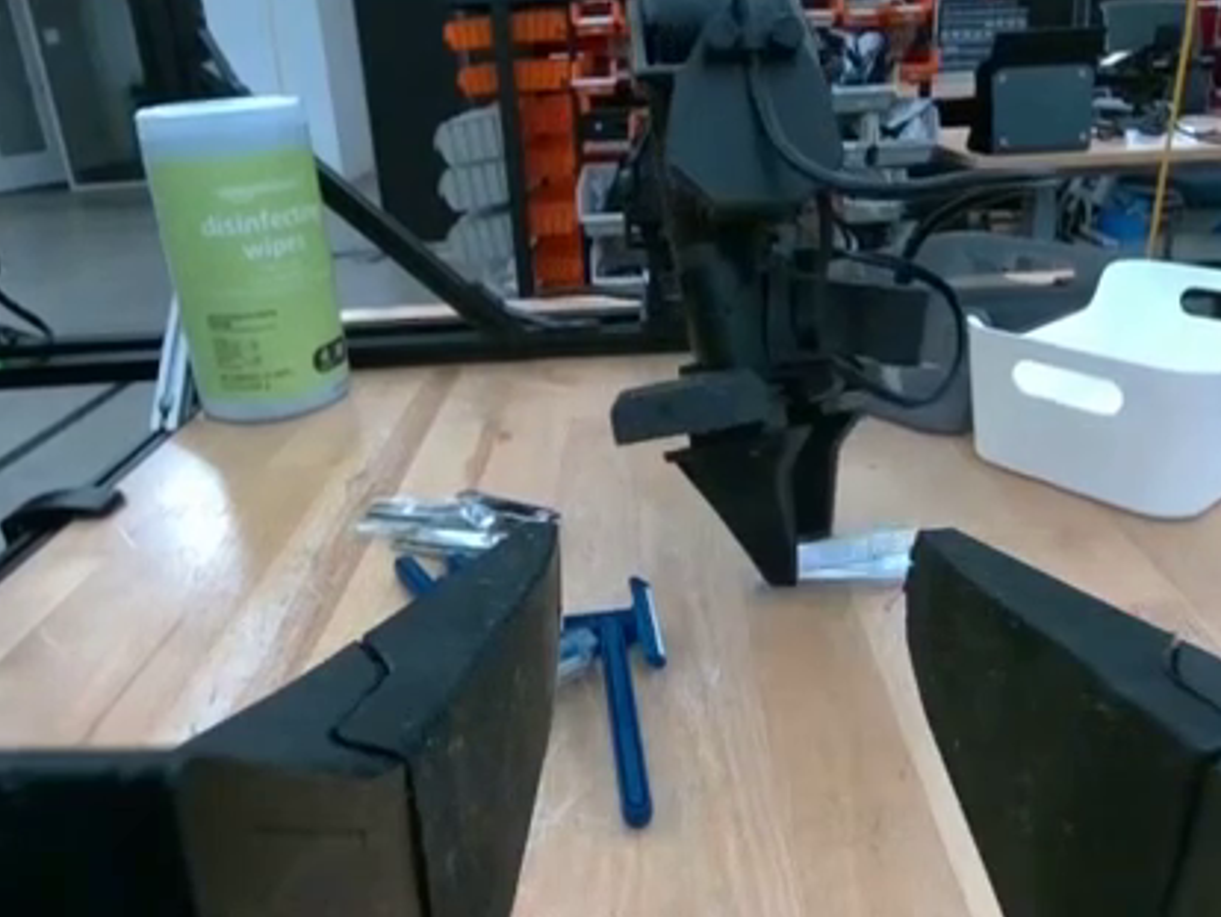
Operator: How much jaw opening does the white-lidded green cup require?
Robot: 9.9 cm
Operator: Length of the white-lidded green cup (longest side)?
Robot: 20.8 cm
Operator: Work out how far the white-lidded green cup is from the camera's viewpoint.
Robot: 58.8 cm
